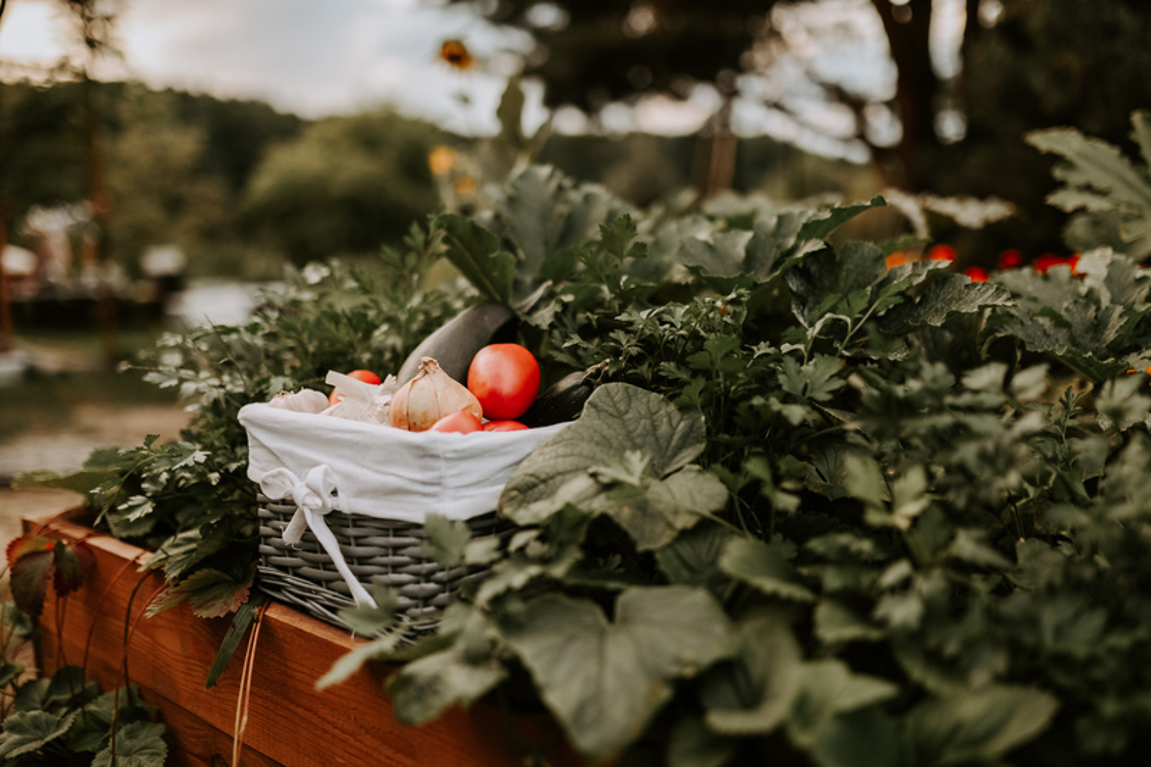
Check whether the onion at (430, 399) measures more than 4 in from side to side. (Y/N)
N
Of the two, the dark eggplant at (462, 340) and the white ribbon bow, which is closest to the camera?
the white ribbon bow
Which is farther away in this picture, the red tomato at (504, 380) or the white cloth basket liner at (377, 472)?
the red tomato
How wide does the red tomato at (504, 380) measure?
~2.8 in
